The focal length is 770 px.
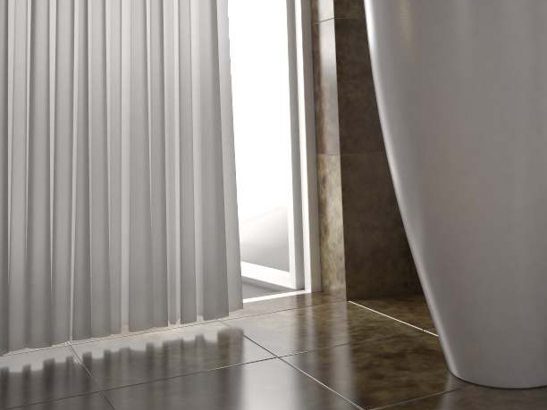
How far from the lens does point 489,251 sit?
1.29 meters

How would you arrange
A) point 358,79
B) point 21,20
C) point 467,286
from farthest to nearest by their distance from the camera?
1. point 358,79
2. point 21,20
3. point 467,286

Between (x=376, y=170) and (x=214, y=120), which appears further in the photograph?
(x=376, y=170)

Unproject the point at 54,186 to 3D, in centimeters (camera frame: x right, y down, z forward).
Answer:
(-46, -4, 170)

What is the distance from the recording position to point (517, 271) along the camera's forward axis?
4.23ft

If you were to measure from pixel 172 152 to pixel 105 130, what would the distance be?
0.53 ft

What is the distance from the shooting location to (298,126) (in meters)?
2.18

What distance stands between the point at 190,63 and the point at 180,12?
124 mm

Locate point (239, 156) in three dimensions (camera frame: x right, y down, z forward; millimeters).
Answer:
(-107, -148, 2444)

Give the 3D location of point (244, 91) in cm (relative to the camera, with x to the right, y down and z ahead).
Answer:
(-9, -34, 239)

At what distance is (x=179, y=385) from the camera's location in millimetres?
1489

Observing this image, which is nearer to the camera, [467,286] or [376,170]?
[467,286]

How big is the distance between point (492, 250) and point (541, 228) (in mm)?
86

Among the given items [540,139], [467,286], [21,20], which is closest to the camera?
[540,139]

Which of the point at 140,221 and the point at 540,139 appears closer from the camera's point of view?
the point at 540,139

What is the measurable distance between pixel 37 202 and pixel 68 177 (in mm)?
78

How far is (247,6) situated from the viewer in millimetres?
2341

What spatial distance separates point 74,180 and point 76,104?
0.16 meters

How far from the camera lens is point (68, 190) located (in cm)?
170

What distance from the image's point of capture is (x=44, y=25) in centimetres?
164

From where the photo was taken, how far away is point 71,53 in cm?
167

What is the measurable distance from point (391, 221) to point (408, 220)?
0.69 meters

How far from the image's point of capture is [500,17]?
1186mm
